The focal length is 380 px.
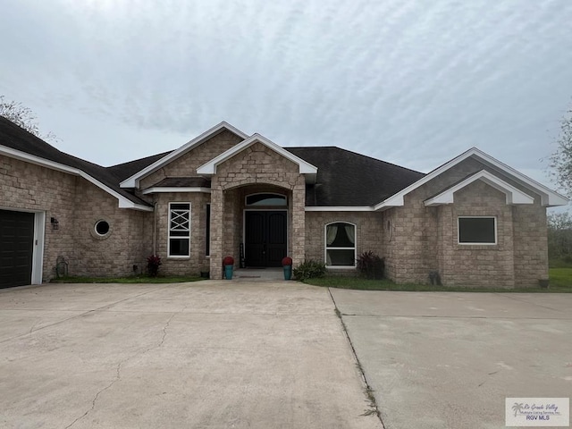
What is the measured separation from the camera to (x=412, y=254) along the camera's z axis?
13.4 meters

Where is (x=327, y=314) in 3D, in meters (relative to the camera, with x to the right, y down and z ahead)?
(0.89, 2.13, 8.09)

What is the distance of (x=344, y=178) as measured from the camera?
1773cm

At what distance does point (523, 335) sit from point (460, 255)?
22.0 ft

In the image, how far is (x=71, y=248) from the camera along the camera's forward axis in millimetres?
14797

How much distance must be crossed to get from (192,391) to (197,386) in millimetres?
125

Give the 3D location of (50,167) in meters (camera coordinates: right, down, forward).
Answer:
(-8.07, -1.61, 13.00)

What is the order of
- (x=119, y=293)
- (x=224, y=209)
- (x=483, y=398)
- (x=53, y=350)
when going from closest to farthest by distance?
1. (x=483, y=398)
2. (x=53, y=350)
3. (x=119, y=293)
4. (x=224, y=209)

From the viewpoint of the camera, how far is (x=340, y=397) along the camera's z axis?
156 inches

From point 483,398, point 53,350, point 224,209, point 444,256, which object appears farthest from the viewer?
point 224,209

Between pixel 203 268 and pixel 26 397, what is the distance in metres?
11.6

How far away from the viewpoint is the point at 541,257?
1313 cm

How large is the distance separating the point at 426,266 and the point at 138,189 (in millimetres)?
12209

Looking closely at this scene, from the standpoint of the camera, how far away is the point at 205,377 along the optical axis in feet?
14.8

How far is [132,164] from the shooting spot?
65.1ft

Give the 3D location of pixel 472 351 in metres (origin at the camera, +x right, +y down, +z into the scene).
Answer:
(2.71, 1.99, 5.52)

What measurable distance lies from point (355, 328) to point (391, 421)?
11.2ft

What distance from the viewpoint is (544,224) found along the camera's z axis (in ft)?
43.2

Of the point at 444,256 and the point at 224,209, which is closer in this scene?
the point at 444,256

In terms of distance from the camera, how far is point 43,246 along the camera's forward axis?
13.3 m

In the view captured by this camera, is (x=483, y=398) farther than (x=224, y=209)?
No

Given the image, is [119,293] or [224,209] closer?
[119,293]

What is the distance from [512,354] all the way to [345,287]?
7149 mm
